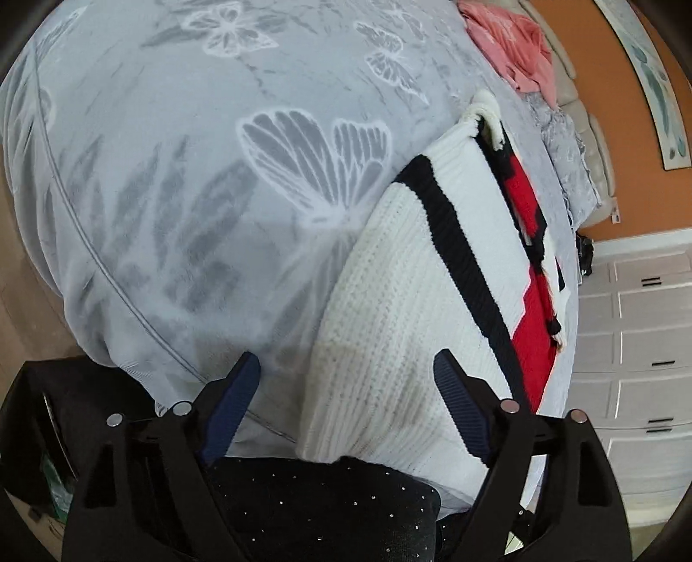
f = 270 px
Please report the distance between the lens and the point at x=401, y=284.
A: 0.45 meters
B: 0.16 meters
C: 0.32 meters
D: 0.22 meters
B
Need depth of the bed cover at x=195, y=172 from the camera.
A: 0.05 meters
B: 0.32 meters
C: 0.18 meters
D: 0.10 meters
D
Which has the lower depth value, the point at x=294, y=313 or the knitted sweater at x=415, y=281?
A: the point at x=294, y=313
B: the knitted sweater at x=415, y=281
A
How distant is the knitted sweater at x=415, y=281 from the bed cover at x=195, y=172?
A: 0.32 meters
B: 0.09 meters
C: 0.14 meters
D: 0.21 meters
C
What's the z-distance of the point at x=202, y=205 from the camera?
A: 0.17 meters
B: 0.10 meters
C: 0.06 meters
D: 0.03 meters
B
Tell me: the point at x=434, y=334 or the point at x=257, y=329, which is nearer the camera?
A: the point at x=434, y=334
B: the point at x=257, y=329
B
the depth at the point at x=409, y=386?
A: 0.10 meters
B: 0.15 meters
B
